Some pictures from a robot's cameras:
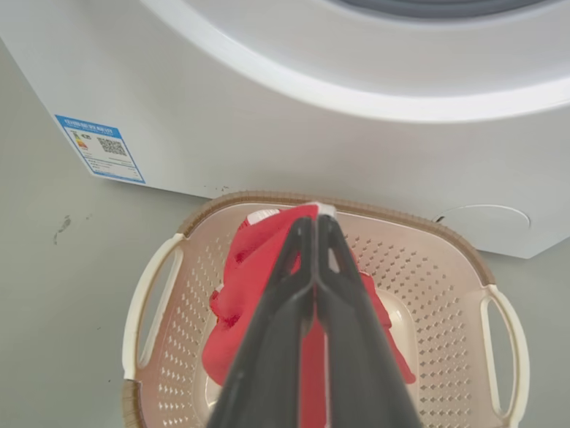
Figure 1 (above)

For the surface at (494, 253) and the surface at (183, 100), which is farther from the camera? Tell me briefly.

The surface at (494, 253), by depth.

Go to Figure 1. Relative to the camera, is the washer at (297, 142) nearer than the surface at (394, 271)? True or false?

True

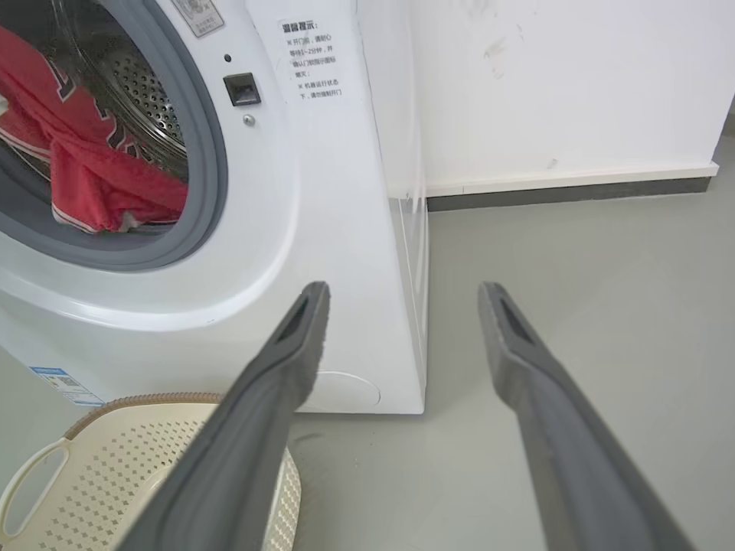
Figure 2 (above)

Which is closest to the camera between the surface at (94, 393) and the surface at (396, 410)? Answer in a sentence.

That would be the surface at (396, 410).

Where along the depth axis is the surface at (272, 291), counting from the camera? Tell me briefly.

Somewhere near 40.1 centimeters.

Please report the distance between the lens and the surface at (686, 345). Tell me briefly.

Close to 55.6 centimeters.

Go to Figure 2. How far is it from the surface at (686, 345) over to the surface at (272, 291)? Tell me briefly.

About 64.0 centimeters apart.

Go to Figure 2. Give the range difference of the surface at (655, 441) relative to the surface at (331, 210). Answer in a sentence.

The surface at (655, 441) sits 14.2 centimeters further back.

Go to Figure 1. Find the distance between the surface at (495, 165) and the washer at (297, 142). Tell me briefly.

19.1 centimeters

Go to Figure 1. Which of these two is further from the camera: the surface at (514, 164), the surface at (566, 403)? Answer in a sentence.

The surface at (566, 403) is the farther one.

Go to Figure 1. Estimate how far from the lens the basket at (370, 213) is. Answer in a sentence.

That's 35.4 centimeters.

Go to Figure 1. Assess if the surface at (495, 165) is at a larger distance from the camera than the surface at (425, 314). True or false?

False

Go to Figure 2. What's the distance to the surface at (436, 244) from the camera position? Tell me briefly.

Around 88.6 centimeters.

